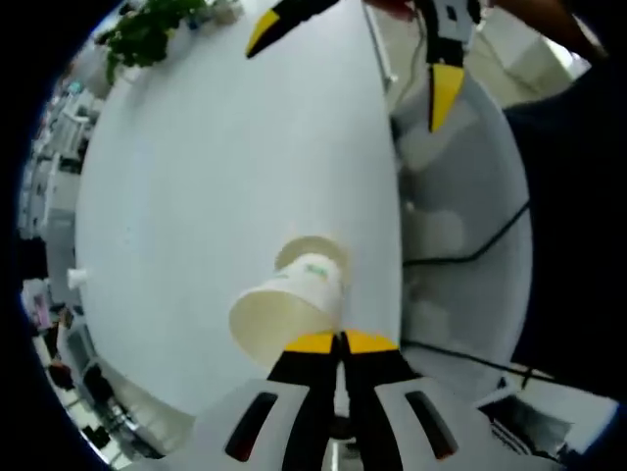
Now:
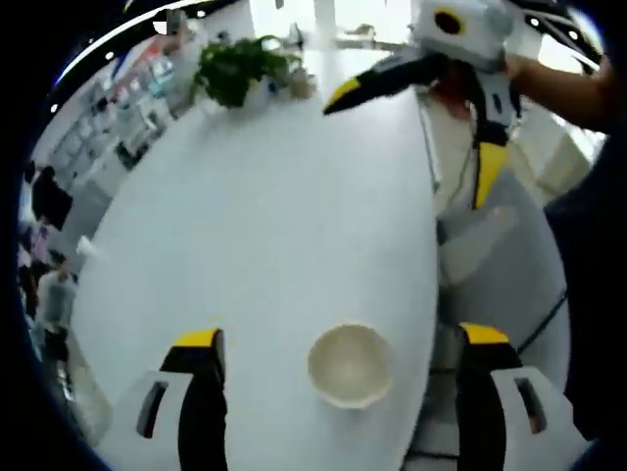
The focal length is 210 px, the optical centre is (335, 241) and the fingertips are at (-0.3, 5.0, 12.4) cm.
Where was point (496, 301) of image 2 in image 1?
[458, 194]
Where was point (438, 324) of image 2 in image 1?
[404, 214]
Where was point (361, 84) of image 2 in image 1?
[280, 17]
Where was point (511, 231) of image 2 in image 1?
[473, 125]
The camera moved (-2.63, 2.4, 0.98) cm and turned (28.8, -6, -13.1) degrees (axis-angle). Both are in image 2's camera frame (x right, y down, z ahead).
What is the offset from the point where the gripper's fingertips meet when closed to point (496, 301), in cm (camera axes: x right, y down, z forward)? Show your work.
Same point in image 1: (458, 194)
Lens distortion: too large to triangulate
Estimated depth ≈ 20.5 cm
Right of the camera ≈ 21.0 cm
Down from the camera ≈ 7.8 cm
From the fingertips = (right, down, depth) - fingertips = (21.0, 7.8, 20.5) - (-0.3, 5.0, 12.4) = (21.3, 2.8, 8.1) cm
Between the fingers? no
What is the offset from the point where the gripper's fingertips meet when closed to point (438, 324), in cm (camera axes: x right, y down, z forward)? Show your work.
Same point in image 1: (404, 214)
Lens distortion: too large to triangulate
Estimated depth ≈ 28.8 cm
Right of the camera ≈ 16.6 cm
Down from the camera ≈ 13.2 cm
From the fingertips = (right, down, depth) - fingertips = (16.6, 13.2, 28.8) - (-0.3, 5.0, 12.4) = (16.9, 8.2, 16.4) cm
Between the fingers? no
